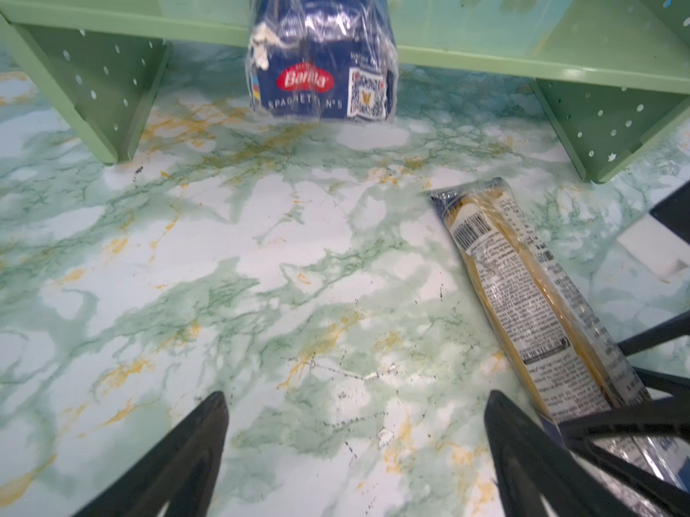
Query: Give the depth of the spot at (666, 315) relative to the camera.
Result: 0.273m
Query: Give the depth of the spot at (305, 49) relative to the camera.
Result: 0.110m
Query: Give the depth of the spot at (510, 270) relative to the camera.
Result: 0.237m
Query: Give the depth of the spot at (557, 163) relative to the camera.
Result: 0.344m
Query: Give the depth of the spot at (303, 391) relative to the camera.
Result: 0.206m
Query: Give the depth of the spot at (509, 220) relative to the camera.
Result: 0.252m
